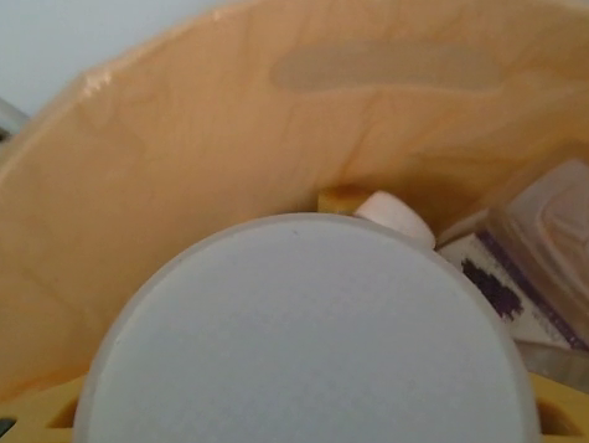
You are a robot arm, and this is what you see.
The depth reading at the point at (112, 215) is 8.4 in.
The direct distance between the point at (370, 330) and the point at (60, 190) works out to 6.5 in.
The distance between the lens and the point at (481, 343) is 2.4 in.
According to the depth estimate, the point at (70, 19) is 18.7 in from the camera.
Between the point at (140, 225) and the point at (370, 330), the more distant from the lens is the point at (140, 225).
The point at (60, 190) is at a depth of 7.5 in.
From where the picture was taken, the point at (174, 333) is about 2.5 in away.
